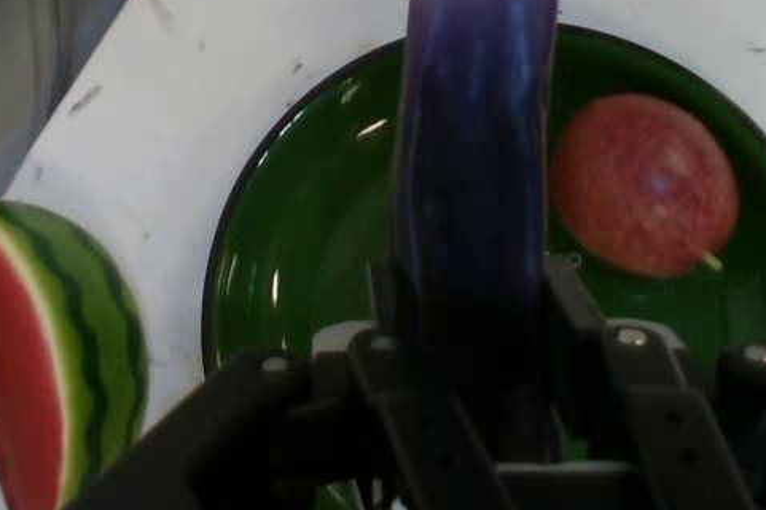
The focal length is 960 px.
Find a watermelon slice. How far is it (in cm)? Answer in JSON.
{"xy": [32, 340], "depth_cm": 35.9}
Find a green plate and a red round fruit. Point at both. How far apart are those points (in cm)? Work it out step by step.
Green plate: at (295, 239), depth: about 39.9 cm
Red round fruit: at (645, 182), depth: about 33.2 cm
Gap in the image plane: about 12.3 cm
Depth gap = 39.9 - 33.2 = 6.7 cm
Straight-line distance = sqrt(gap in the image plane^2 + depth gap^2) = sqrt(12.3^2 + 6.7^2) = 14.0 cm
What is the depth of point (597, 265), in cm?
37.7
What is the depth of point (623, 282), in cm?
37.4
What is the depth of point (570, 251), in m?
0.380
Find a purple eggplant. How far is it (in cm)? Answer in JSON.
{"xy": [478, 94], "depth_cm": 15.5}
